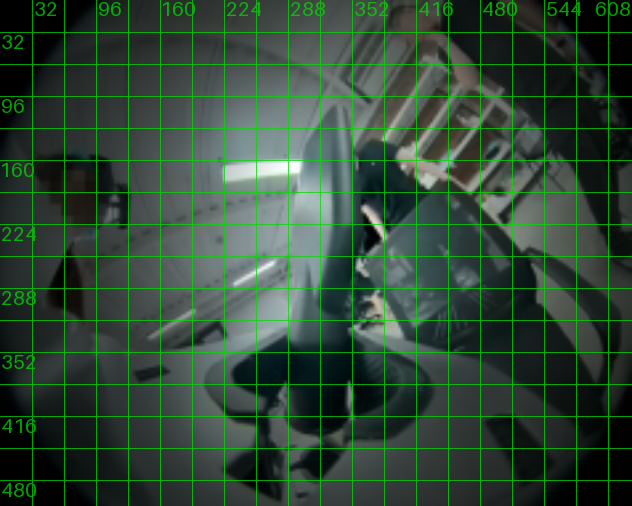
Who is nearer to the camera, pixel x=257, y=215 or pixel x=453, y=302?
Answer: Pixel x=453, y=302.
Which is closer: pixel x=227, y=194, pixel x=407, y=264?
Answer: Pixel x=407, y=264.
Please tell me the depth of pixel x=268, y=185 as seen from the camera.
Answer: 2.45 m.
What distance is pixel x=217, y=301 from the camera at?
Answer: 3.96 m.
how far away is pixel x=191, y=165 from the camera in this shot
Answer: 1.26 m.
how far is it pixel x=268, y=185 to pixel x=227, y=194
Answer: 0.75 m.
